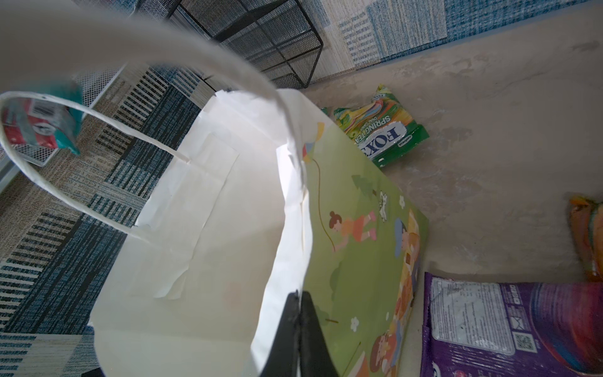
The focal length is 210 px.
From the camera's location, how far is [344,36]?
0.498m

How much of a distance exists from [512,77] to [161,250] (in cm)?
48.6

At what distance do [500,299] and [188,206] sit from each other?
12.04 inches

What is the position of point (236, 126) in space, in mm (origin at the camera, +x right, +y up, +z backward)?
(-61, 56, -212)

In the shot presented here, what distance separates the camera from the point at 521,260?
0.217m

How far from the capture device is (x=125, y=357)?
0.161 metres

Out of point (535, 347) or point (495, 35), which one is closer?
point (535, 347)

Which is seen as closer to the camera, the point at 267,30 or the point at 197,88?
the point at 267,30

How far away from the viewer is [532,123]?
262 millimetres

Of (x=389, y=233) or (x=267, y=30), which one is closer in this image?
(x=389, y=233)

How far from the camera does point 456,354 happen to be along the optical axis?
0.198 meters

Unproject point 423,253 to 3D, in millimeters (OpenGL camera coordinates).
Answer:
(157, -79, -265)

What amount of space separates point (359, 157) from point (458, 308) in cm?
18.4

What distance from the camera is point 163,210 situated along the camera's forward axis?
19.4 cm

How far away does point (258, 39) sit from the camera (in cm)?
58.1

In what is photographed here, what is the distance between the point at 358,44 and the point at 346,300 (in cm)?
53.9

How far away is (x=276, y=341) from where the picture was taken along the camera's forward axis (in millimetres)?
67
